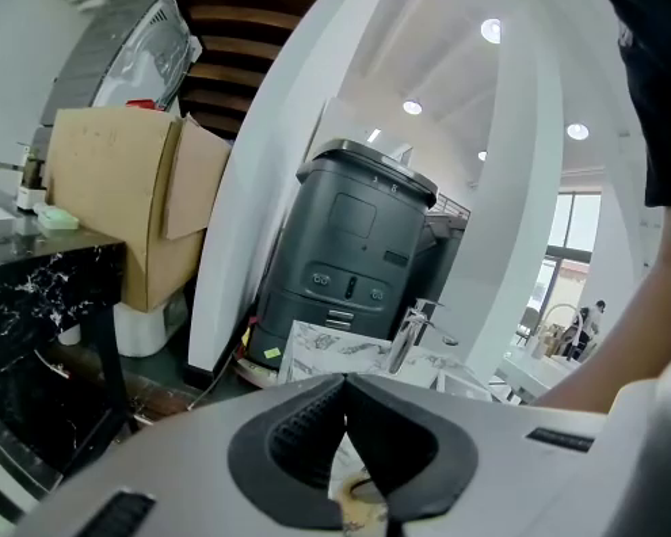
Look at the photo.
For this image, determine the depth of the dark grey machine at pixel (355, 250). Answer in inches. Tell me briefly.

I'd estimate 28.7 in.

How far does the spot at (236, 334) lie from the point of view of this shot in inches? Tell me briefly.

About 36.6 in.

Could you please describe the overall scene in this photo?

The view looks past a pair of black gripper fingers into a bright indoor space with white pillars and round ceiling lights. A large dark grey unit stands near the middle beside a marble-patterned surface with a faucet, and an open box sits near a dark table on the left. Part of a person's arm is visible on the right, and there are people near the windows in the background.

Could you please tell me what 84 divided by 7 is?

It is 12.

For this image, is the camera closer to the spot at (422, 133) or not, when compared with the chrome faucet at pixel (416, 324)?

no

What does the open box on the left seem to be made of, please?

It seems to be made of cardboard.

Depth ordering question: the spot at (217, 316) in front of the spot at (332, 303) relative to the camera?

yes

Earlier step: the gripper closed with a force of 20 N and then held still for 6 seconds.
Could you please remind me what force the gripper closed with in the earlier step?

The gripper closed with a force of 20 N.

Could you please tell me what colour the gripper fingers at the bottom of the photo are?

They are black.

